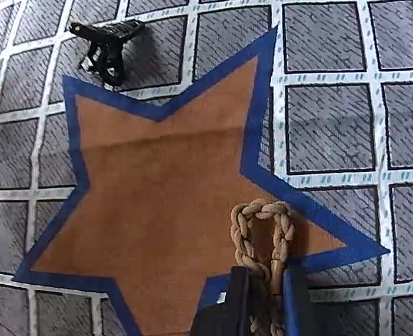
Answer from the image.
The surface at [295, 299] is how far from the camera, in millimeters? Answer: 97
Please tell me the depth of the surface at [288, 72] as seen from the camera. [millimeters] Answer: 143
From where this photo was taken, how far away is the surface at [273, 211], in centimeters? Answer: 12.9
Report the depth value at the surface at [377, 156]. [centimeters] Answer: 12.7
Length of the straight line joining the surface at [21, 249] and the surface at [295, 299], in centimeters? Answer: 13.4
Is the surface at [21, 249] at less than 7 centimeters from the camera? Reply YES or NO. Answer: NO
